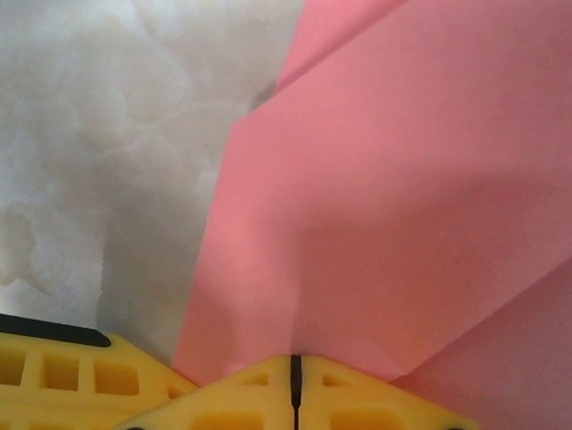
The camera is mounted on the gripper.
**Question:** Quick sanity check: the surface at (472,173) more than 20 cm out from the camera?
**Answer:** Nope

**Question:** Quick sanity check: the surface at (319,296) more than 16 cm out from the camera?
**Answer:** Nope

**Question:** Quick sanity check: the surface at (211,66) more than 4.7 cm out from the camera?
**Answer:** Yep

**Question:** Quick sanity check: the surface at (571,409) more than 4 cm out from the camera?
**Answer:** Yep

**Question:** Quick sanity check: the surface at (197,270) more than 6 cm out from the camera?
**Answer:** Yep

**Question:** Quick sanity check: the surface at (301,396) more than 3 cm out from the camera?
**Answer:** Yep

